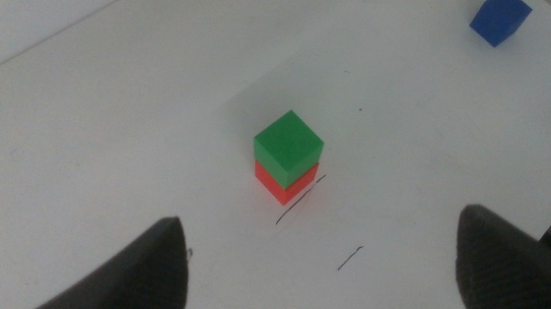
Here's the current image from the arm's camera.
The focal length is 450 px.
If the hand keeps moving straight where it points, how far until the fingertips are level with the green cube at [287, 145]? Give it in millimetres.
285 mm
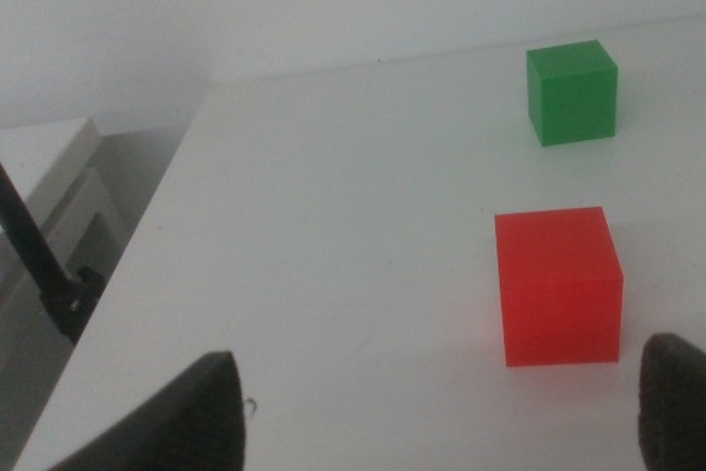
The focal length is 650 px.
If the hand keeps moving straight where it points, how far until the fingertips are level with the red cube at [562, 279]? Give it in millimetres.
140 mm
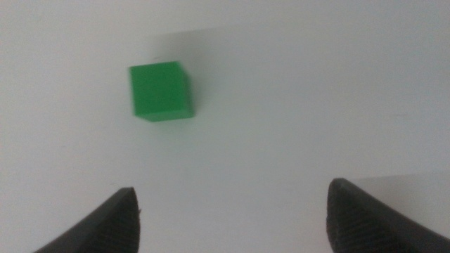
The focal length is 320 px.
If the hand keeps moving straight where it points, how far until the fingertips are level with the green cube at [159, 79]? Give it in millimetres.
174 mm
